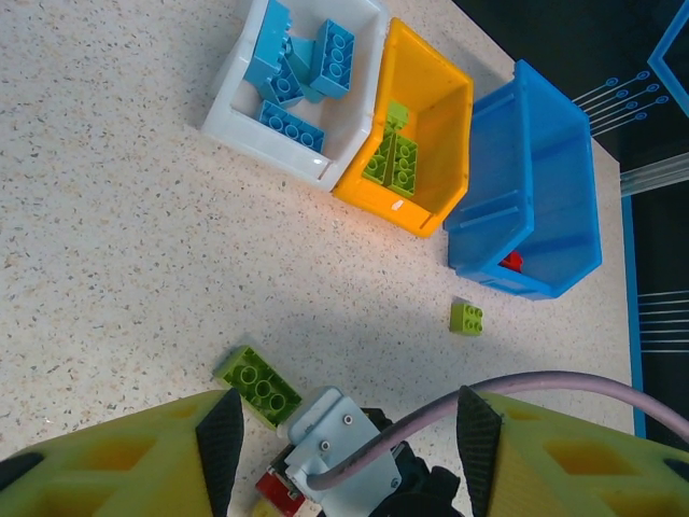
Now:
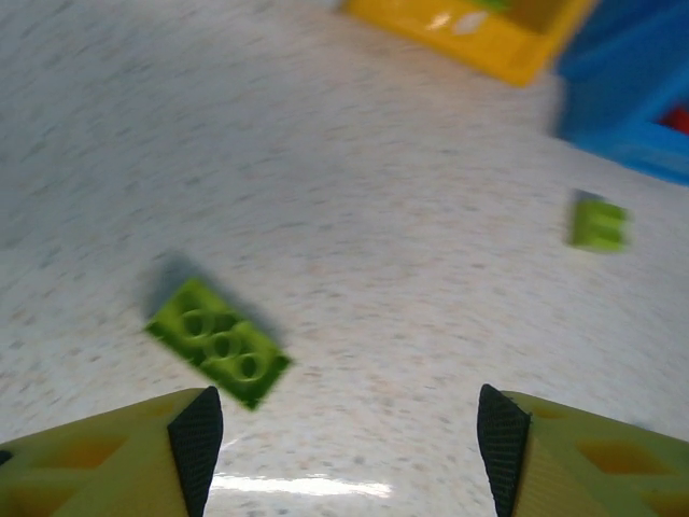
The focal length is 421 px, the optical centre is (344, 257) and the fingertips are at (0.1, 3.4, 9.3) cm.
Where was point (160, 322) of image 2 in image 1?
[223, 374]
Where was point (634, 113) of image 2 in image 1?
[490, 260]
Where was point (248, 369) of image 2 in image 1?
[275, 404]
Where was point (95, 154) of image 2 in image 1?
[189, 268]
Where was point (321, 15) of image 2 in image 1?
[315, 191]
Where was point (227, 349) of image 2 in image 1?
[264, 391]
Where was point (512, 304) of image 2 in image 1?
[419, 367]
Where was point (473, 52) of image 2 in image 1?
[398, 218]
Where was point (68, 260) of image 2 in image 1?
[169, 334]
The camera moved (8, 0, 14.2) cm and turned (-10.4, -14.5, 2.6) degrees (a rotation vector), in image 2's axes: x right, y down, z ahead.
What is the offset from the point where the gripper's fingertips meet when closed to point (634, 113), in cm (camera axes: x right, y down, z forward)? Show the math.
Match in image 1: (490, 260)
Lens distortion: small
With the camera's turn undone = (490, 260) rotated by (10.4, 14.5, -2.6) degrees = (627, 167)
Parallax in y = 167 - 113 = 54 px
Pixels from centre = 167 - 257 = -90 px
Depth = (focal length * move down - pixels from centre * move ahead) / parallax = (421 * 0 - (-90) * 14.2) / 54 = (0 - (-1278)) / 54 = 1278 / 54 = 23.7 cm
Right of the camera ~ 16.6 cm
Down from the camera ~ -8.2 cm
Offset = (right, down, depth) - fingertips = (16.6, -8.2, 23.7) - (0.1, 3.4, 9.3) = (16.5, -11.6, 14.4) cm
Would the fingertips close on that exact spot? no
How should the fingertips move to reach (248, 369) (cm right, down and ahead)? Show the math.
Match in image 1: (275, 404)
Lens distortion: small
With the camera's turn undone = (275, 404) rotated by (10.4, 14.5, -2.6) degrees = (388, 322)
Parallax in x = 388 - 248 = 140 px
Pixels from centre = 388 - 344 = 44 px
Depth = (focal length * move right - pixels from centre * move ahead) / parallax = (421 * 8 - 44 * 14.2) / 140 = (3368 - 624.8) / 140 = 2743.2 / 140 = 19.6 cm
Right of the camera = (x - centre x) * depth / focal length = (248 - 344) * 19.6 / 421 = -4.5 cm
Down from the camera = (y - centre y) * depth / focal length = (369 - 257) * 19.6 / 421 = 5.2 cm
Offset = (right, down, depth) - fingertips = (-4.5, 5.2, 19.6) - (0.1, 3.4, 9.3) = (-4.6, 1.8, 10.3) cm
Would the fingertips close on that exact spot? no
